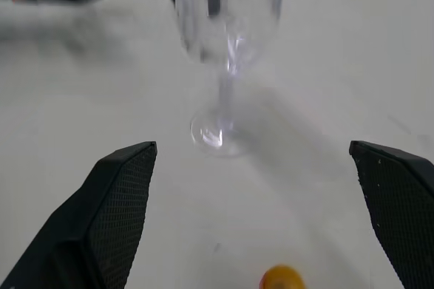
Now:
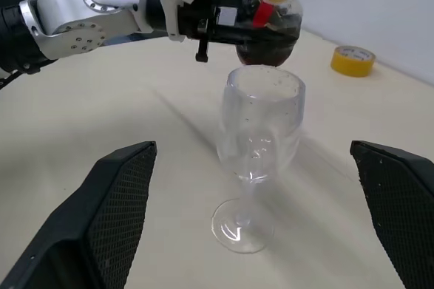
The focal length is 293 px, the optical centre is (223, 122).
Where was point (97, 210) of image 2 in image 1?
on the gripper
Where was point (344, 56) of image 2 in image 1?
out of view
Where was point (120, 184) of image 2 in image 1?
on the gripper
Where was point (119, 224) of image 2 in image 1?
on the gripper
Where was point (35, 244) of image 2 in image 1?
on the gripper
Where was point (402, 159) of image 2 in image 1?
on the gripper
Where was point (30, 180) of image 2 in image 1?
out of view
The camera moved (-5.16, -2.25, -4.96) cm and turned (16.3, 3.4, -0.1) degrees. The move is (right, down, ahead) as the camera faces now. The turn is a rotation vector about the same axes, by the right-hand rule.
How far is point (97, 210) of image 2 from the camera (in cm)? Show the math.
Match in image 1: it moves with the camera, so can't triangulate
Estimated depth ~ 6.1 cm
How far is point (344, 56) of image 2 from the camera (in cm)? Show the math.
Match in image 1: out of view, so can't triangulate
Estimated depth ~ 61.5 cm
